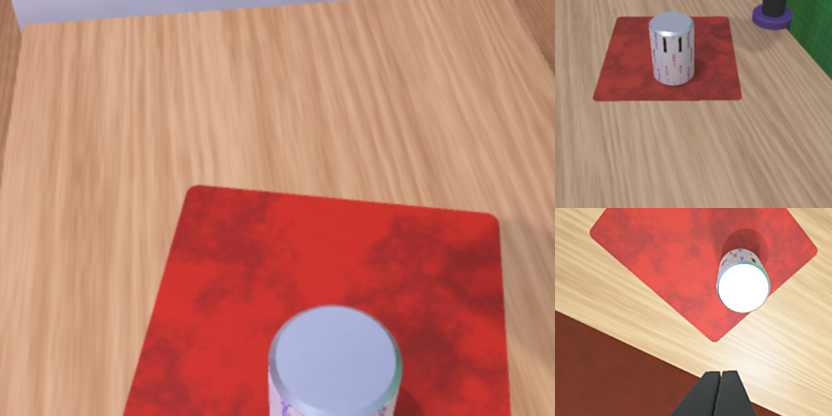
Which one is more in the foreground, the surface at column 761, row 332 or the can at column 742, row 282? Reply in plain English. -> Pretty sure it's the can at column 742, row 282.
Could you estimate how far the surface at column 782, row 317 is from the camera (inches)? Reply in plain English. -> The camera is 18.3 inches from the surface at column 782, row 317.
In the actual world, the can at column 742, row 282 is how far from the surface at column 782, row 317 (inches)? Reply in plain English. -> That's roughly 6.8 inches.
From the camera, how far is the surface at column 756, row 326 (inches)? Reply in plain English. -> That's 18.9 inches.
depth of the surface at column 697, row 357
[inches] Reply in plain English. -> Somewhere near 20.6 inches.
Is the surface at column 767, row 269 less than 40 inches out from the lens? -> Yes.
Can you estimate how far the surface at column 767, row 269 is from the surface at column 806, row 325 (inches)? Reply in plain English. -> Close to 5.4 inches.
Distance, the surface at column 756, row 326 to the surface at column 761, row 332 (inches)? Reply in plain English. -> They're about 0.7 inches apart.
